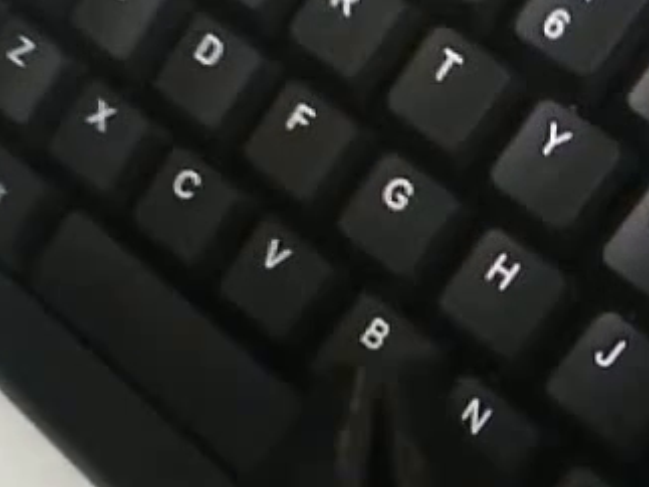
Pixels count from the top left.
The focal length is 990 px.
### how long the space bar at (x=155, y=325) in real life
Looks like 4.8 cm.

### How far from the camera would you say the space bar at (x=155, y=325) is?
Looks like 15.9 cm.

